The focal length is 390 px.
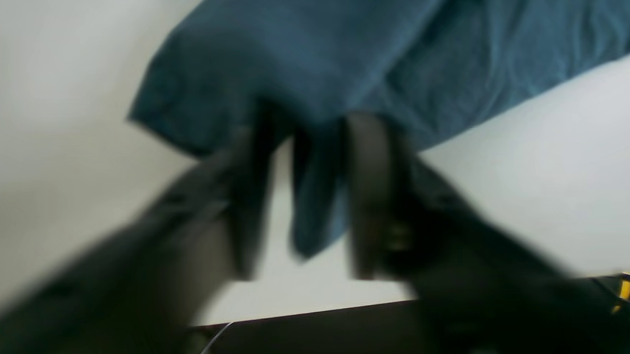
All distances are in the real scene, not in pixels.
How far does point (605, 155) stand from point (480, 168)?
6.4cm

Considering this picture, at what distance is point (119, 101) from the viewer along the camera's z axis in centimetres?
21.2

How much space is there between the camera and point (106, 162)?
0.710 feet

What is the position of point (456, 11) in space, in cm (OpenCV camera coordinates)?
(6.1, -7.1, 16.4)

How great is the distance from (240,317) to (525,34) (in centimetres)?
20.0

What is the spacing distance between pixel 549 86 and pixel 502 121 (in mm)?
28

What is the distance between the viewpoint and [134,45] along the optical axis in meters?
0.208

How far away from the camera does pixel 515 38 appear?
0.167 m

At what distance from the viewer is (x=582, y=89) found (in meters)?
0.199

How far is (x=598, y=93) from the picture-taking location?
0.650ft

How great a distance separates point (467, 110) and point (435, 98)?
0.053 feet

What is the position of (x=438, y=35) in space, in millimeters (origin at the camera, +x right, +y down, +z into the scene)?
(54, -61, 166)

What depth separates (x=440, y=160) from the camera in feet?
0.676

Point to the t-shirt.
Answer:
(425, 6)

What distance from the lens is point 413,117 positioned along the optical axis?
17.3 centimetres
